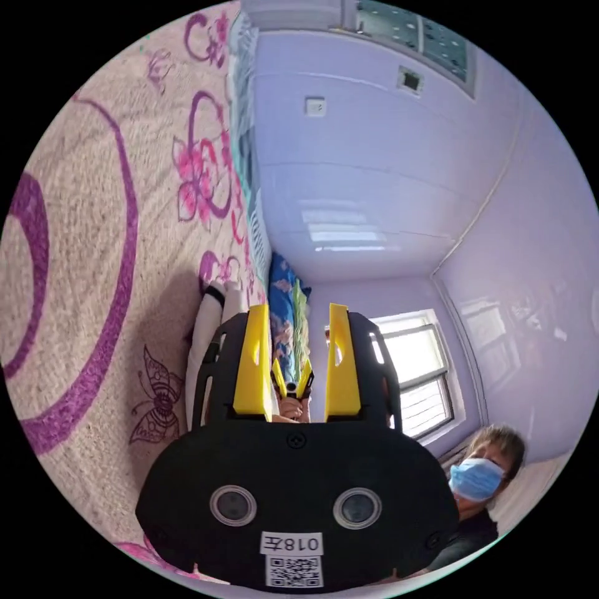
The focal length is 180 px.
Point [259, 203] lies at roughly 1.0 meters from the camera.
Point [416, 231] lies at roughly 1.6 meters from the camera.
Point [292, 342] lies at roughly 1.3 meters from the camera.
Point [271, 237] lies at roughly 1.5 meters from the camera.
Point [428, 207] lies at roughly 1.3 meters from the camera.
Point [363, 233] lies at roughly 1.6 meters from the camera.
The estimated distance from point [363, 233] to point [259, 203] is 1.1 meters.
